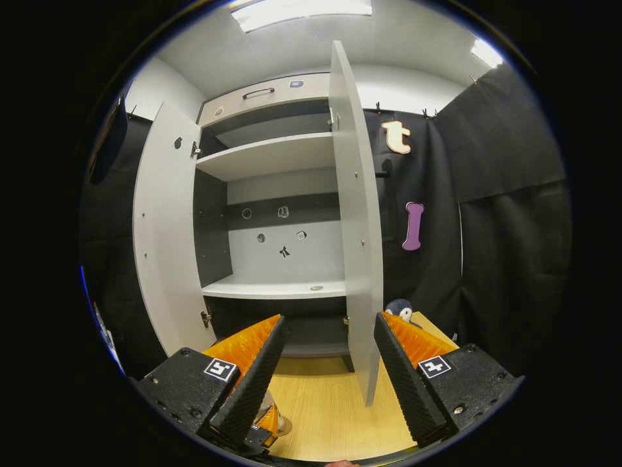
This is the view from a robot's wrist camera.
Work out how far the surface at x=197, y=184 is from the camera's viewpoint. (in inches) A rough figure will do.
24 inches
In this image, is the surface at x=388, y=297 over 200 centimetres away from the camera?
No
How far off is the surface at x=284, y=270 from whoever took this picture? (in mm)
830 millimetres
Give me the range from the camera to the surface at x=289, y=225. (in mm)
826 millimetres
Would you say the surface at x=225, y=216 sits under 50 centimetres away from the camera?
No
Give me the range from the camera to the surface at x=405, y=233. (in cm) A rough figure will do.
91 centimetres
